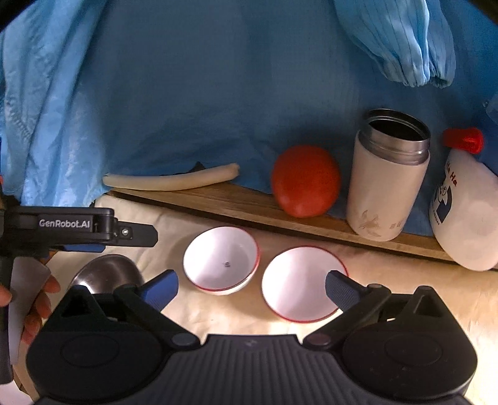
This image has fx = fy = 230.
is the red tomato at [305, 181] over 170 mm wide no
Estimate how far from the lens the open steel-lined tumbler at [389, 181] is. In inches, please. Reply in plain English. The distance between the lens and the open steel-lined tumbler at [389, 181] is 6.0 in.
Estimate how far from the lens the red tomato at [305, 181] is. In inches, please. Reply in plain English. The red tomato at [305, 181] sits 7.9 in from the camera.
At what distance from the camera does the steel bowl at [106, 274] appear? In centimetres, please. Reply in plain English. The depth of the steel bowl at [106, 274] is 24.2 cm.
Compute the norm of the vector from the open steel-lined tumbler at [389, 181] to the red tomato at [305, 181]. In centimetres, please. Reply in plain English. The estimated distance from the red tomato at [305, 181] to the open steel-lined tumbler at [389, 181] is 7.5 cm.
